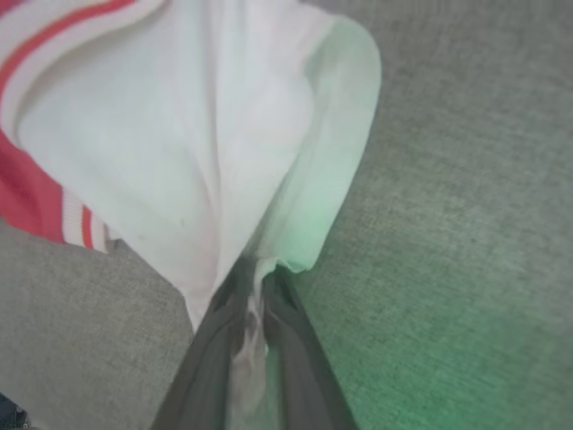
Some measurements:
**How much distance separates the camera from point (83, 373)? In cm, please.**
10.0 cm

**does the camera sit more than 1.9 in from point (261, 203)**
Yes

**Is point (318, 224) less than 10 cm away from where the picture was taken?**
Yes

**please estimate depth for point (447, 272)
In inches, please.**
3.1 in

